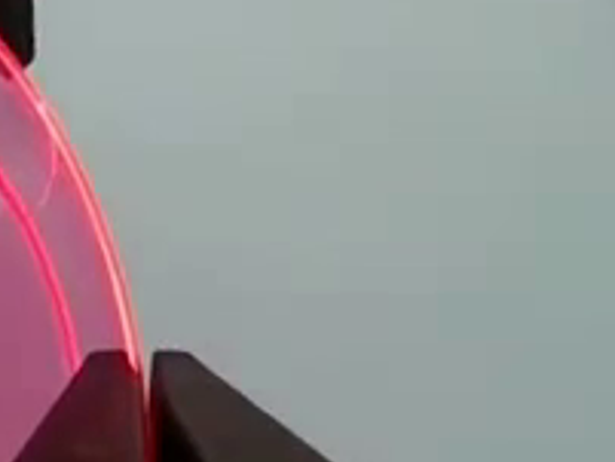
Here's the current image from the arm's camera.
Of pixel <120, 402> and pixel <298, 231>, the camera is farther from pixel <298, 231>.
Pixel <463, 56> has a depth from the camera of thirty-five centimetres.
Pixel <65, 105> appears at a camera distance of thirty-one centimetres.
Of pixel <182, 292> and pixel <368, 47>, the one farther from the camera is pixel <368, 47>.
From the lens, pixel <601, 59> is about thirty-six centimetres away.
